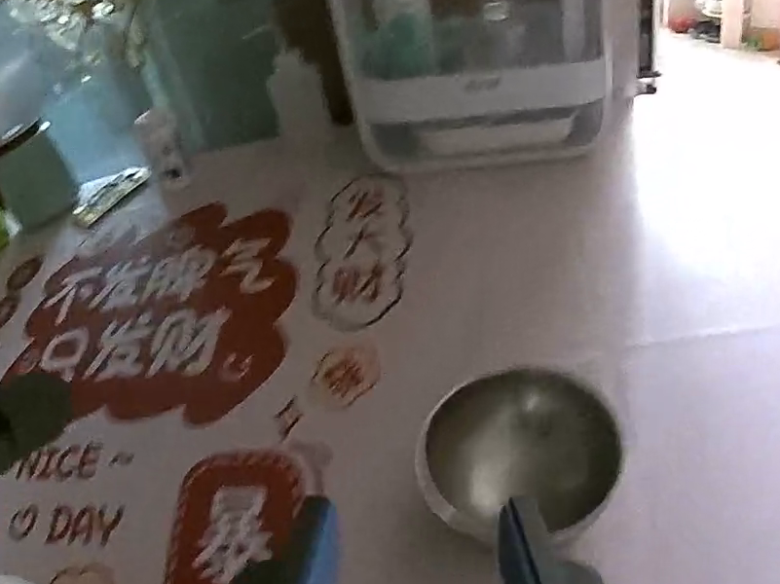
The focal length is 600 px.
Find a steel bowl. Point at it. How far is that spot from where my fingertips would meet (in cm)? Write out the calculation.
Where the fingertips would meet: pixel (422, 521), depth: about 12.9 cm
Steel bowl: pixel (520, 432), depth: about 34.5 cm
Forward = object depth - fingertip depth = 34.5 - 12.9 = 21.6 cm
Right of the fingertips: about 6.0 cm
Down from the fingertips: about 0.7 cm
Distance = sqrt(forward^2 + right^2 + down^2) = sqrt(21.6^2 + 6.0^2 + 0.7^2) = 22.4 cm
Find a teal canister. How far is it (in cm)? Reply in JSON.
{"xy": [38, 190], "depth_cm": 66.3}
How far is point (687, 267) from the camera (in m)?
0.459
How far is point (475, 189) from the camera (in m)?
0.570
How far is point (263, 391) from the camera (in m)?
0.440
